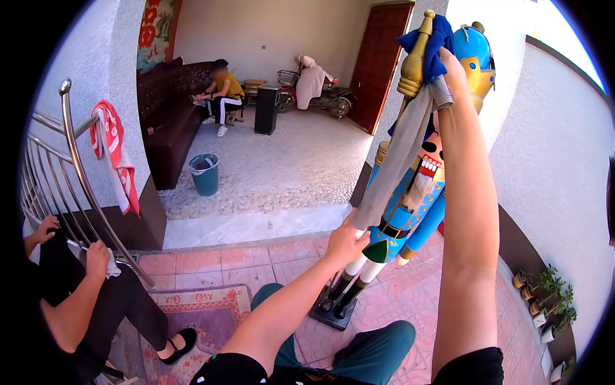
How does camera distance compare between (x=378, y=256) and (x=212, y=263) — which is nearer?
(x=378, y=256)

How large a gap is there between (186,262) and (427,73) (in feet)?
4.177

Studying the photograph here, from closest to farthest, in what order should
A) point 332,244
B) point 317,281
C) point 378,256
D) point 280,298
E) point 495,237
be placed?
point 495,237 < point 280,298 < point 317,281 < point 332,244 < point 378,256

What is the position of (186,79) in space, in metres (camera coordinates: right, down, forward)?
(-2.246, -1.982, 2.217)

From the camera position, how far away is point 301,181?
174.2cm

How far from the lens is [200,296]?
78.1 cm

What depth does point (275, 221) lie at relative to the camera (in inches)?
52.22

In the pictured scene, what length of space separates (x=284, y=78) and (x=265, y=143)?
1327mm

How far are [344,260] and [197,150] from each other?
204.4 centimetres

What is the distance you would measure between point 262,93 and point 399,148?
2.239 meters

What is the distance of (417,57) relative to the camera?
0.190 m

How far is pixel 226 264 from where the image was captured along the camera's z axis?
974 millimetres

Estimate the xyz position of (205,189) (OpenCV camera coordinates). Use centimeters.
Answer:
(-84.5, -7.6, 125.2)

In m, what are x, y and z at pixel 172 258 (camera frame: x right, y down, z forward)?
(-0.884, 0.345, 0.884)

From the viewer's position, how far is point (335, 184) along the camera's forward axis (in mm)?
1806

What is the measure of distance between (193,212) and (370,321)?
1.340 m

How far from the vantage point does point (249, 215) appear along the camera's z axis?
1304mm

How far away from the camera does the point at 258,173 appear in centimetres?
170.8

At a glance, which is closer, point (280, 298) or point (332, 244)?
point (280, 298)

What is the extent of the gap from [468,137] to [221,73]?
106.92 inches

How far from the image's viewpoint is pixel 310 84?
249.1 centimetres

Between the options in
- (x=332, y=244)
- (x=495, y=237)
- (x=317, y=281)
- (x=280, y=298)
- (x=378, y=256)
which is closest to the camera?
(x=495, y=237)

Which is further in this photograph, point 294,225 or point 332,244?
point 294,225
